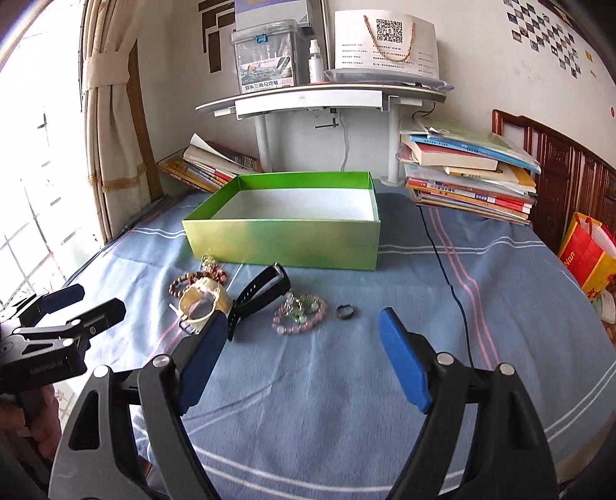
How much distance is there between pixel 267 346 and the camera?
223mm

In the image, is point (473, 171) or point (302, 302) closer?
point (302, 302)

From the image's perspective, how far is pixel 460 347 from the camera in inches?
7.40

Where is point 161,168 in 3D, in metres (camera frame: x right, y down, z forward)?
(-0.410, -0.234, 0.563)

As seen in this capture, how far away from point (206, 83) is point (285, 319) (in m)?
0.73

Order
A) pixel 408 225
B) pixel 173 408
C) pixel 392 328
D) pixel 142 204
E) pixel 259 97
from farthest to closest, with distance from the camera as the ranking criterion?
pixel 142 204 → pixel 408 225 → pixel 259 97 → pixel 392 328 → pixel 173 408

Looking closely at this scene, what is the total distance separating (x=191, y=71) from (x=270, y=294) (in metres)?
0.75

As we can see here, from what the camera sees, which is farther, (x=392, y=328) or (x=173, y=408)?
(x=392, y=328)

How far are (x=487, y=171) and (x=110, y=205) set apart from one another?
0.82 meters

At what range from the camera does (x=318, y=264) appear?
313 mm

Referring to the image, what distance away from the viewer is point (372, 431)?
141mm

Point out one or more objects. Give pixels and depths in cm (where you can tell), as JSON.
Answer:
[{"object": "black cable", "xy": [442, 269]}, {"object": "white watch", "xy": [202, 300], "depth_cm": 28.2}, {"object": "dark ring", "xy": [345, 310]}, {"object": "black watch", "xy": [262, 294], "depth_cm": 25.8}, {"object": "green box", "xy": [281, 239], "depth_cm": 29.9}, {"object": "pink-green bead bracelet", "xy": [300, 314]}]

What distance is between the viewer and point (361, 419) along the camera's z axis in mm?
153

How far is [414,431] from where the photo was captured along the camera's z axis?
0.13 meters

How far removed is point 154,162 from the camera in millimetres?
545

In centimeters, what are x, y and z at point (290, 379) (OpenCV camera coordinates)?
(-1.2, 11.6, 19.1)

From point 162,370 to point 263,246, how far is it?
0.26m

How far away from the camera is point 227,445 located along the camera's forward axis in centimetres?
13.6
